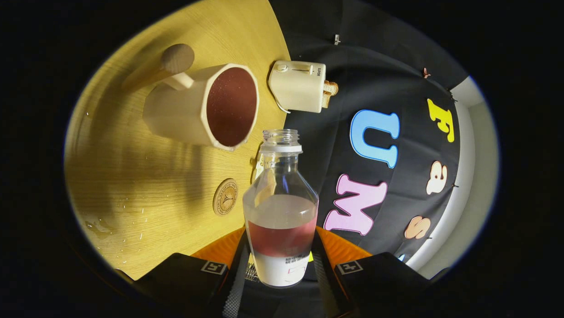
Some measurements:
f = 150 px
[request] I'd like the distance from the camera to the cream toaster near <298, 86>.
[reply] 14.5 inches.
[request] For this image, determine the depth of the cream cup near <202, 105>.
[reply] It's about 2.7 inches away.
[request] depth of the surface at <247, 150> relative to the small round wooden coaster near <224, 196>, how much more
[reply] My estimate is 4.2 inches.
[request] delta depth the surface at <201, 237> vs the surface at <203, 255>?
[reply] 5.4 inches more distance.
[request] Between the surface at <393, 214> and the surface at <160, 185>, which is further from where the shot was taken?
[reply] It's the surface at <393, 214>.
